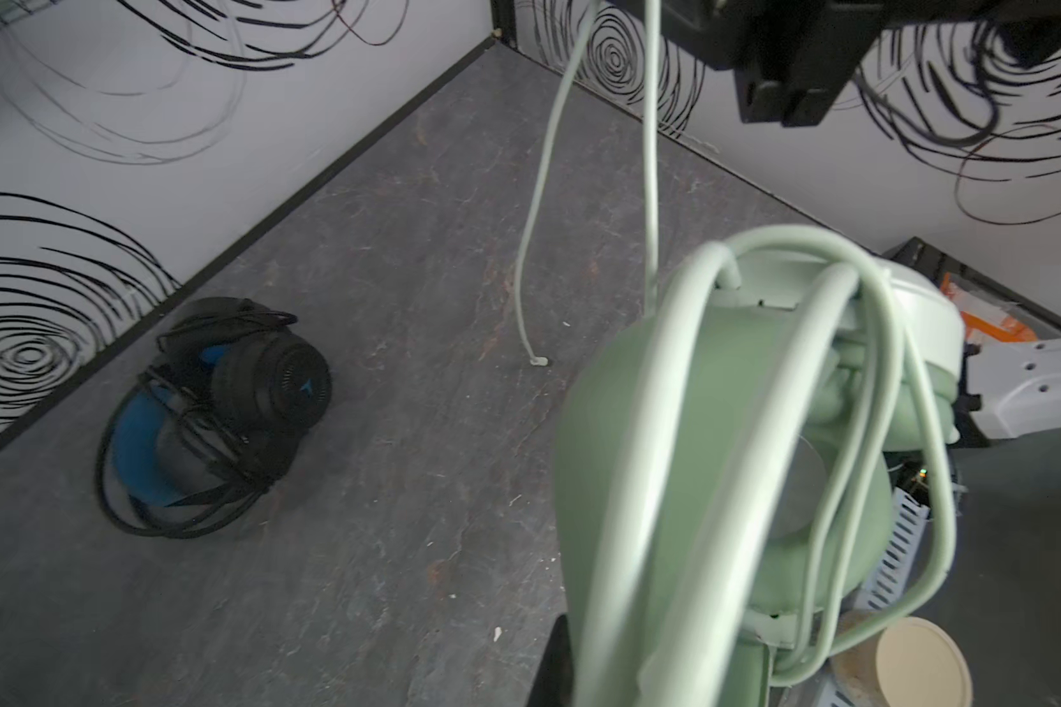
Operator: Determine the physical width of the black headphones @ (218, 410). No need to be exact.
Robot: 7in
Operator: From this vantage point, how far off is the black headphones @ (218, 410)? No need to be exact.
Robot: 15in
